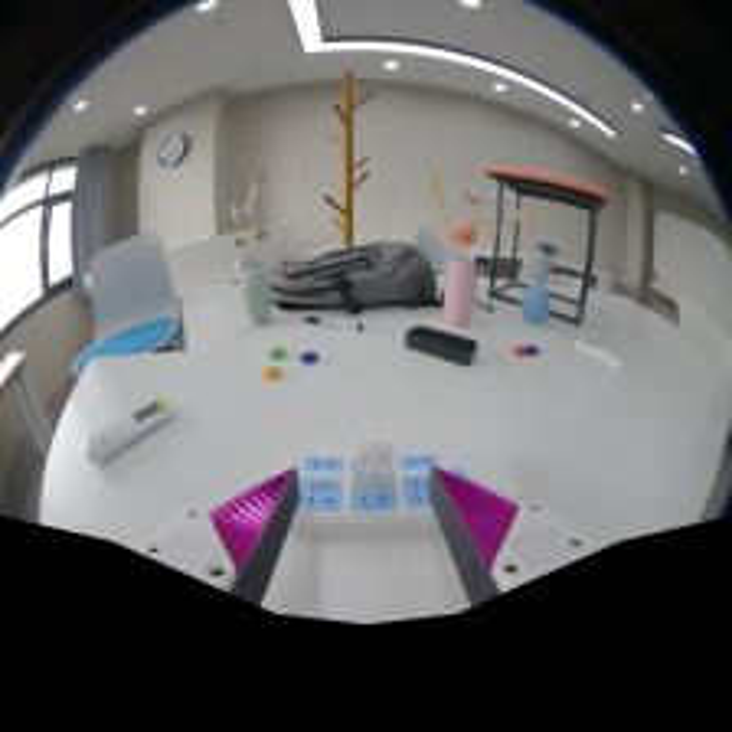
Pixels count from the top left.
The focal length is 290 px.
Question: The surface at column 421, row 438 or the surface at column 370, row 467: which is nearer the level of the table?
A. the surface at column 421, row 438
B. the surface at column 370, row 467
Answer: A

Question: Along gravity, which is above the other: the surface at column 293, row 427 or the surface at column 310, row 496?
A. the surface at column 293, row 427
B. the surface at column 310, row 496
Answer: B

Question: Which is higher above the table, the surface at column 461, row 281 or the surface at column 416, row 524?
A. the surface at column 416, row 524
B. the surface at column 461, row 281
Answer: B

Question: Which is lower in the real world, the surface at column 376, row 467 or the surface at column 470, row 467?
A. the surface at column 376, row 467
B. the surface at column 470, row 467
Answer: B

